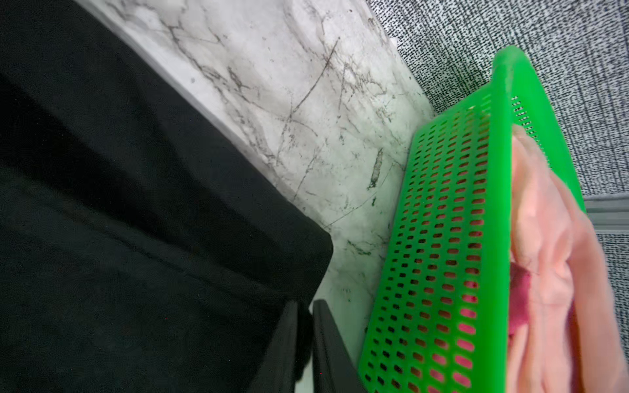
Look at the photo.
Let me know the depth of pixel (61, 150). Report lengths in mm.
about 89 millimeters
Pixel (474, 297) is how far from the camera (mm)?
about 121 millimeters
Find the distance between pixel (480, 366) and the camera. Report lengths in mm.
about 103 millimeters
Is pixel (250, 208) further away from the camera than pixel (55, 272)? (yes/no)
yes
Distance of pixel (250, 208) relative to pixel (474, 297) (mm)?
about 134 millimeters
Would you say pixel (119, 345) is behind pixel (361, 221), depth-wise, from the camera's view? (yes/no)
no
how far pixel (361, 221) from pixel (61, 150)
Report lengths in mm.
about 185 millimeters
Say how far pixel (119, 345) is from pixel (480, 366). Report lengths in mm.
about 160 millimeters
